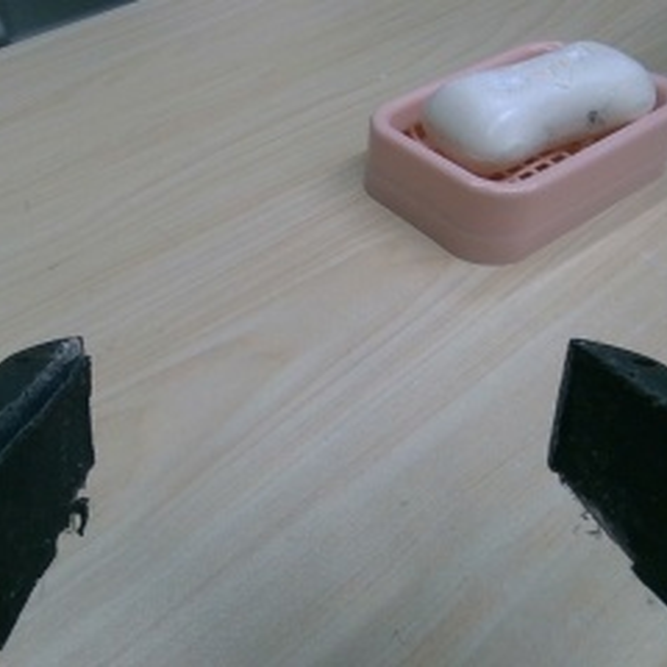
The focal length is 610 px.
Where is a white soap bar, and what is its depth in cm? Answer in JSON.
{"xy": [526, 106], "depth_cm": 23.0}
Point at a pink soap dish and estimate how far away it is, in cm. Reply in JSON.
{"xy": [496, 215], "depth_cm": 23.1}
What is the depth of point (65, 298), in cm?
24.9
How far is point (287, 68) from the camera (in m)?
0.37
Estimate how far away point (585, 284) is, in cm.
23.1
